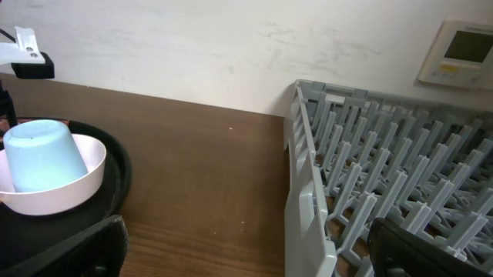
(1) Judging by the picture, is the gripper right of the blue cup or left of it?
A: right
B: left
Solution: A: right
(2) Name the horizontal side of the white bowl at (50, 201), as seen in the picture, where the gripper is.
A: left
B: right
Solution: B: right
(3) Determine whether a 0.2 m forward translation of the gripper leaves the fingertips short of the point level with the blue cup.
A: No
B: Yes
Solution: A: No
